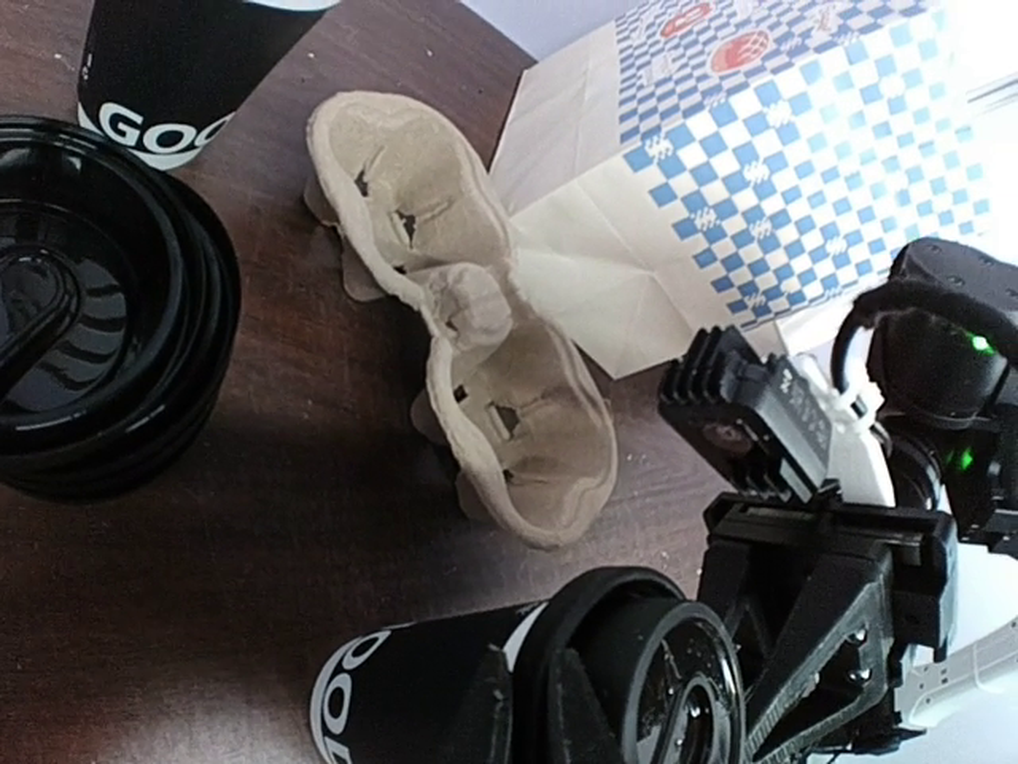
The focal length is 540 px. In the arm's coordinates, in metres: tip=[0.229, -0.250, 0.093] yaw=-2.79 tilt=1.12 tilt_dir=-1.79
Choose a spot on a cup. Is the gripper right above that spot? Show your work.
Cup: pixel (398, 699)
Spot straight below the gripper: (305, 643)
Error right in the image ≈ 0.003 m
Error up in the image ≈ -0.011 m
Image right, in the arm's axes = (cos(yaw), sin(yaw)) = (cos(-2.79), sin(-2.79)) = (-0.939, -0.344)
Image up, in the arm's axes = (-sin(yaw), cos(yaw)) = (0.344, -0.939)
Move = error right * image right + error up * image up = 0.003 * (-0.939, -0.344) + (-0.011) * (0.344, -0.939) = (-0.007, 0.009) m
Target = tip + move = (0.229, -0.250) + (-0.007, 0.009) = (0.222, -0.241) m
Distance to move = sqrt((-0.007)^2 + 0.009^2) = 0.011 m
Lined up (within 0.02 m)? 0.011 < 0.02, so yes
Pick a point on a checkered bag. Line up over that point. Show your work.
Checkered bag: pixel (789, 142)
Spot straight below the gripper: (305, 643)
Error right in the image ≈ 0.111 m
Error up in the image ≈ 0.212 m
Image right, in the arm's axes = (cos(yaw), sin(yaw)) = (cos(-2.79), sin(-2.79)) = (-0.939, -0.344)
Image up, in the arm's axes = (-sin(yaw), cos(yaw)) = (0.344, -0.939)
Move = error right * image right + error up * image up = 0.111 * (-0.939, -0.344) + 0.212 * (0.344, -0.939) = (-0.031, -0.237) m
Target = tip + move = (0.229, -0.250) + (-0.031, -0.237) = (0.198, -0.487) m
Distance to move = sqrt((-0.031)^2 + (-0.237)^2) = 0.239 m
Lined up before the move (within 0.02 m)? 0.239 >= 0.02, so no
